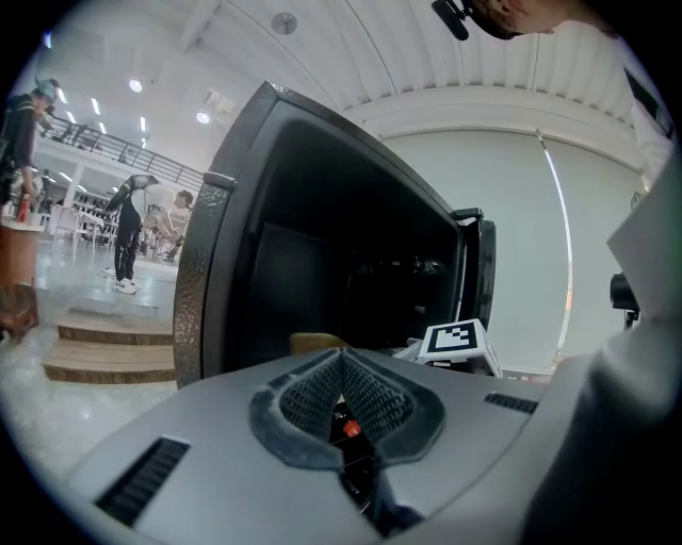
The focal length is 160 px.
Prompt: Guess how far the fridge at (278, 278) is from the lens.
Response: The camera is 18in from the fridge at (278, 278).

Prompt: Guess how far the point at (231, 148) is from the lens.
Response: The camera is 4in from the point at (231, 148).

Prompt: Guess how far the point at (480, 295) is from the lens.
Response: The camera is 11in from the point at (480, 295).

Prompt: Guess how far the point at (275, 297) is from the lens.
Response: The camera is 18in from the point at (275, 297).

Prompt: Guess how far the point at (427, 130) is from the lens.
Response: The camera is 59in from the point at (427, 130).

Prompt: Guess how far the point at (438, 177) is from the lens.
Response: The camera is 56in from the point at (438, 177).

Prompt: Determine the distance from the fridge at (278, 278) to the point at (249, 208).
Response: I'd say 15in.

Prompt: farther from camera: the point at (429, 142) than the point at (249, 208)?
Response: yes

